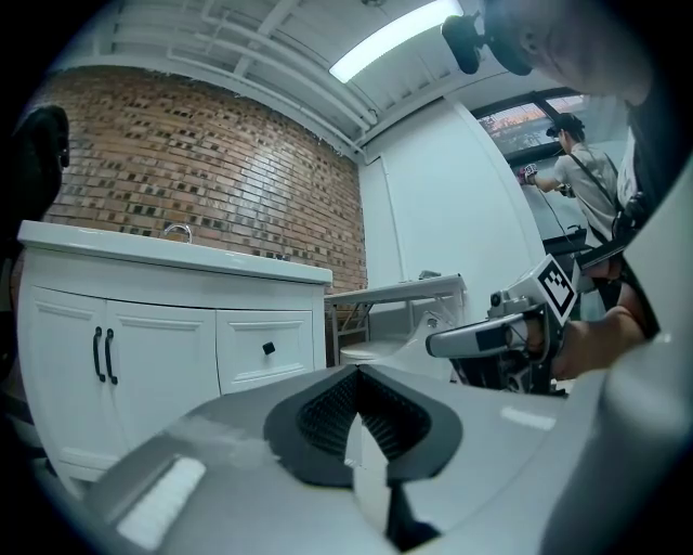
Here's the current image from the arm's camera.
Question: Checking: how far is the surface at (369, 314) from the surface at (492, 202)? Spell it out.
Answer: one hundred thirty-three centimetres

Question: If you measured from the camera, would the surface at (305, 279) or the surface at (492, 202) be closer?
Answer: the surface at (305, 279)

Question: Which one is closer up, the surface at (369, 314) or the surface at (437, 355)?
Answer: the surface at (437, 355)

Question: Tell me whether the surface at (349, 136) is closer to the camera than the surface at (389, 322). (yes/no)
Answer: no

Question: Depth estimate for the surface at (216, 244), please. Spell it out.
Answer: seventy centimetres

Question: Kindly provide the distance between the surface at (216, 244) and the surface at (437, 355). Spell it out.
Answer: one hundred centimetres

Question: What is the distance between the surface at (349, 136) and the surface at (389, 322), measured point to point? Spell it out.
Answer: two hundred twenty-five centimetres

